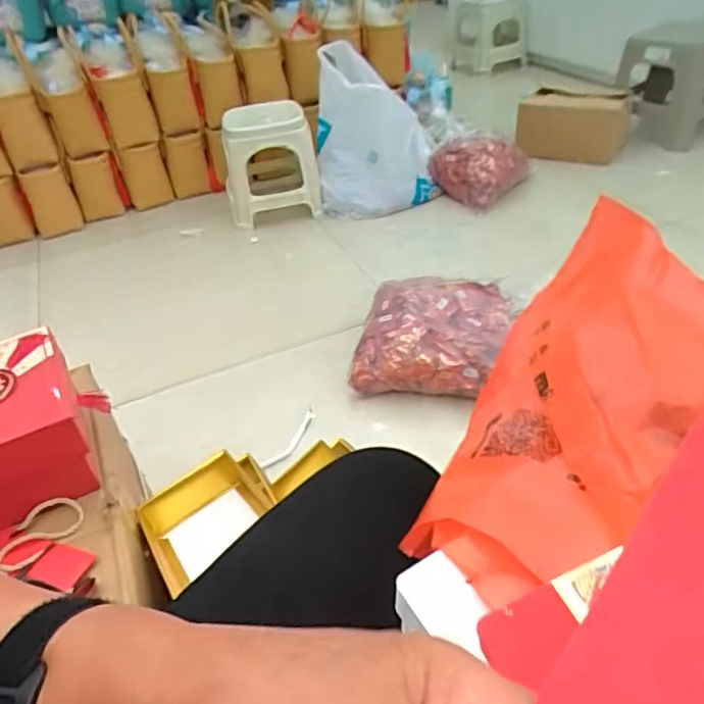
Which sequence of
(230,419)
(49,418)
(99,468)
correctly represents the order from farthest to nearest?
(230,419), (99,468), (49,418)

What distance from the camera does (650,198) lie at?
4.817 ft

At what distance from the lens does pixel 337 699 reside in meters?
0.158

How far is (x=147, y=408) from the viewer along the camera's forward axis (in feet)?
3.942

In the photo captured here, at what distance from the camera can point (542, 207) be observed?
5.127ft

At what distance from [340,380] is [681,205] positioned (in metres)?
0.978

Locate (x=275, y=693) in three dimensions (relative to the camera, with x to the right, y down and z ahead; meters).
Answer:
(-0.020, 0.092, 0.161)

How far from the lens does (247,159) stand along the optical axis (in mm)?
1684

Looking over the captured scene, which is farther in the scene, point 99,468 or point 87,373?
point 87,373

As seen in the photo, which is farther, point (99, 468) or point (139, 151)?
point (139, 151)

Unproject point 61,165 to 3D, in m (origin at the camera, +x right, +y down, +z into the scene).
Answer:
(-0.859, -0.551, 1.764)

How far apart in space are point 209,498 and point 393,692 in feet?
1.992

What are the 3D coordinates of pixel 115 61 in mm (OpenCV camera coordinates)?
(-670, -823, 1691)

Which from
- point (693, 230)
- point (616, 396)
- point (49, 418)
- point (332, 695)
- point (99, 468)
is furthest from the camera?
point (693, 230)

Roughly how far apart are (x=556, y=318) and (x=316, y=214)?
1.356 meters

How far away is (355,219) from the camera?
66.43 inches

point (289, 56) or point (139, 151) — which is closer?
point (289, 56)

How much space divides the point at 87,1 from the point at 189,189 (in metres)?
0.649

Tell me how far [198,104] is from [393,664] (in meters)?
1.857

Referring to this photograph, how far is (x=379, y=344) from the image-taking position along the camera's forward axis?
43.79 inches

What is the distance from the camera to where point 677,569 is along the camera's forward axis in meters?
0.183

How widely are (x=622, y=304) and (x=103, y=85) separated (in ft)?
5.549

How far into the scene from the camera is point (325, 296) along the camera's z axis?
4.687 ft
